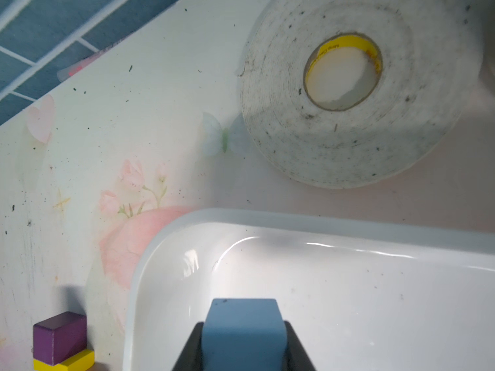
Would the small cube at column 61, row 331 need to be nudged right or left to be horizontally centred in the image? right
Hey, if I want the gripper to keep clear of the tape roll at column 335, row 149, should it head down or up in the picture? down
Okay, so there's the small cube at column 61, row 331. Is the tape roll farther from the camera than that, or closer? closer
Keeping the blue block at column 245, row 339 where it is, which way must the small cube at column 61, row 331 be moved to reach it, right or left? right
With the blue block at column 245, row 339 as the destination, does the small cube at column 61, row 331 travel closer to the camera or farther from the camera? closer
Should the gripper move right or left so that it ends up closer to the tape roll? right
